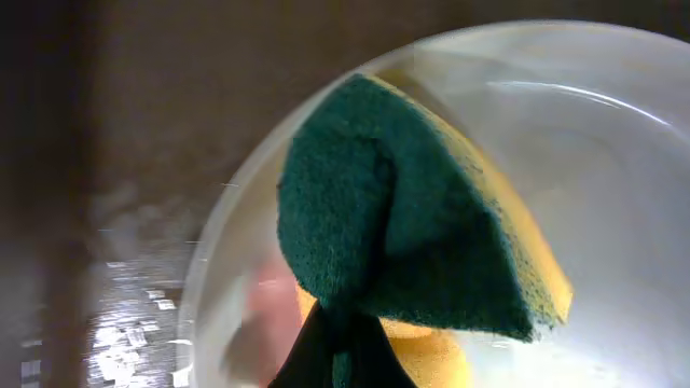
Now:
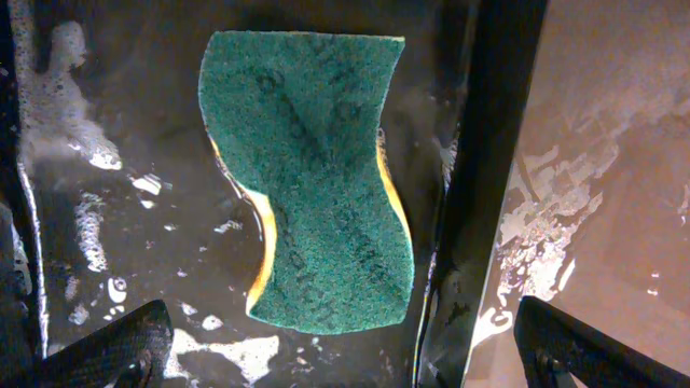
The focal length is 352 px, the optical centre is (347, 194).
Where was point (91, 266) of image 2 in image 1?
out of view
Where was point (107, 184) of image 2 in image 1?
out of view
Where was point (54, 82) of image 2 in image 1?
out of view
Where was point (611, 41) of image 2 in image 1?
[212, 36]
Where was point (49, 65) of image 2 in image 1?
out of view
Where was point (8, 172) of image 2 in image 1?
out of view
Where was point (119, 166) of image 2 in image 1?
out of view
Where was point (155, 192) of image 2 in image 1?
out of view
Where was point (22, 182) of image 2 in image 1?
out of view
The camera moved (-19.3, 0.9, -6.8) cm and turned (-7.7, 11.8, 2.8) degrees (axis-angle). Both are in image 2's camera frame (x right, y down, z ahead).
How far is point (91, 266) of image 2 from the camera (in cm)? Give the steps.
Same point in image 1: out of view, so can't triangulate
Depth ≈ 15.3 cm
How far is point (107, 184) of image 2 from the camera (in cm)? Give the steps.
Same point in image 1: out of view, so can't triangulate
Depth ≈ 14.6 cm
